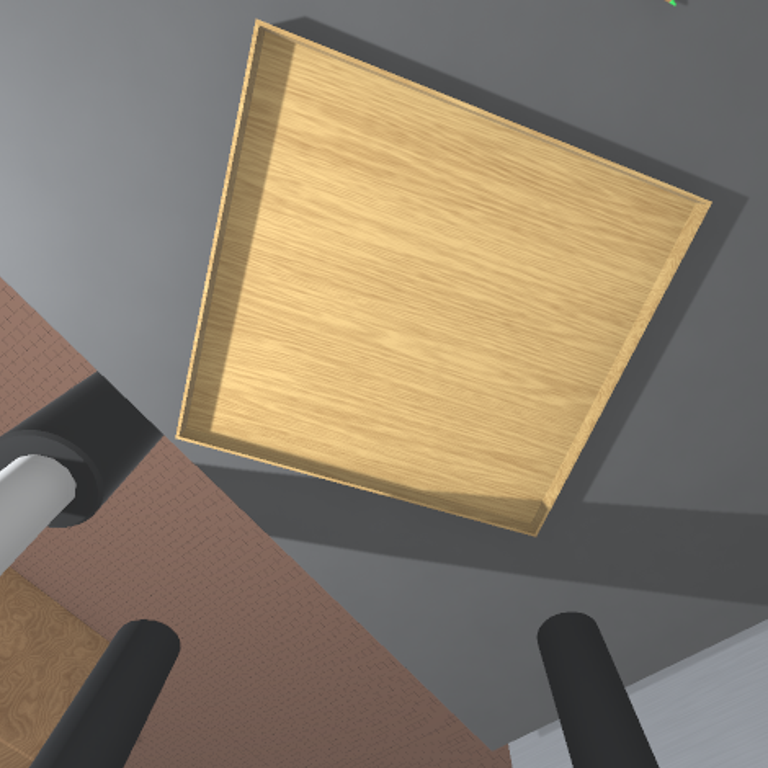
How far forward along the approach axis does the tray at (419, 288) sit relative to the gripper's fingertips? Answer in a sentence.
Looking down the gripper's axis, the fingertips are behind the tray by 30.1 cm.
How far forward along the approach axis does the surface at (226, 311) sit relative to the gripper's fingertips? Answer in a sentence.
Looking down the gripper's axis, the fingertips are behind the surface at (226, 311) by 30.1 cm.
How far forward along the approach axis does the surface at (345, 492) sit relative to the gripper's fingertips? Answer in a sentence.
Looking down the gripper's axis, the fingertips are behind the surface at (345, 492) by 31.1 cm.
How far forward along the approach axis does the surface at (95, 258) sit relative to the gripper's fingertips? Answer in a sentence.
Looking down the gripper's axis, the fingertips are behind the surface at (95, 258) by 30.2 cm.
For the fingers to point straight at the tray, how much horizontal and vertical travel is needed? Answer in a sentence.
Aligning the claw with the tray in the gripper's frame takes 1.8 cm right and 1.5 cm up.
